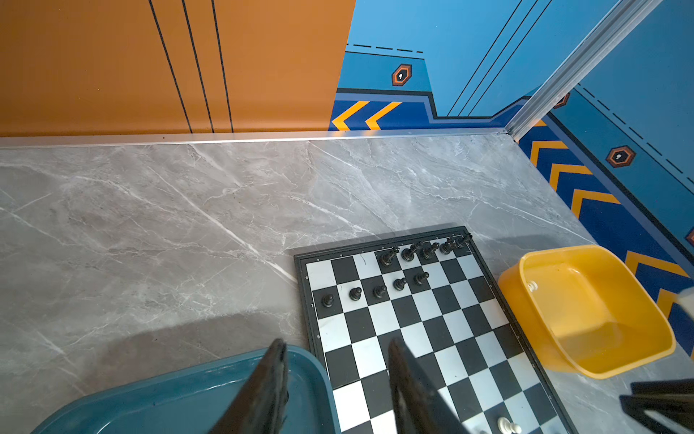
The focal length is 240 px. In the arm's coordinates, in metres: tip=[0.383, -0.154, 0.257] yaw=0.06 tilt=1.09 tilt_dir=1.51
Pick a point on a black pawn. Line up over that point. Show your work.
Black pawn: pixel (379, 291)
Spot straight below the gripper: (289, 381)
Offset right in the picture ≈ 0.110 m
Offset up in the picture ≈ 0.096 m
Picture right, in the arm's axes = (cos(yaw), sin(yaw)) = (cos(0.06), sin(0.06)) = (0.998, 0.060)
Picture up, in the arm's axes = (-sin(yaw), cos(yaw)) = (-0.060, 0.998)
Move = offset right * picture right + offset up * picture up = 0.110 * (0.998, 0.060) + 0.096 * (-0.060, 0.998) = (0.104, 0.102) m
Goal = tip + move = (0.383, -0.154) + (0.104, 0.102) = (0.487, -0.052) m
Length of the move = sqrt(0.104^2 + 0.102^2) = 0.146 m
Lined up before moving (within 0.02 m)? 0.146 >= 0.02, so no
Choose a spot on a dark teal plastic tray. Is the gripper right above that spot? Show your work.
Dark teal plastic tray: pixel (174, 403)
Spot straight below the gripper: (289, 381)
Offset right in the picture ≈ -0.115 m
Offset up in the picture ≈ -0.018 m
Picture right, in the arm's axes = (cos(yaw), sin(yaw)) = (cos(0.06), sin(0.06)) = (0.998, 0.060)
Picture up, in the arm's axes = (-sin(yaw), cos(yaw)) = (-0.060, 0.998)
Move = offset right * picture right + offset up * picture up = -0.115 * (0.998, 0.060) + (-0.018) * (-0.060, 0.998) = (-0.114, -0.025) m
Goal = tip + move = (0.383, -0.154) + (-0.114, -0.025) = (0.269, -0.179) m
Length of the move = sqrt((-0.114)^2 + (-0.025)^2) = 0.117 m
Lined up (within 0.02 m)? 0.117 >= 0.02, so no
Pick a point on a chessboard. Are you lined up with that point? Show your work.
Chessboard: pixel (449, 314)
Spot straight below the gripper: (289, 381)
Offset right in the picture ≈ 0.221 m
Offset up in the picture ≈ 0.076 m
Picture right, in the arm's axes = (cos(yaw), sin(yaw)) = (cos(0.06), sin(0.06)) = (0.998, 0.060)
Picture up, in the arm's axes = (-sin(yaw), cos(yaw)) = (-0.060, 0.998)
Move = offset right * picture right + offset up * picture up = 0.221 * (0.998, 0.060) + 0.076 * (-0.060, 0.998) = (0.216, 0.089) m
Goal = tip + move = (0.383, -0.154) + (0.216, 0.089) = (0.599, -0.065) m
Length of the move = sqrt(0.216^2 + 0.089^2) = 0.234 m
Lined up (within 0.02 m)? 0.234 >= 0.02, so no
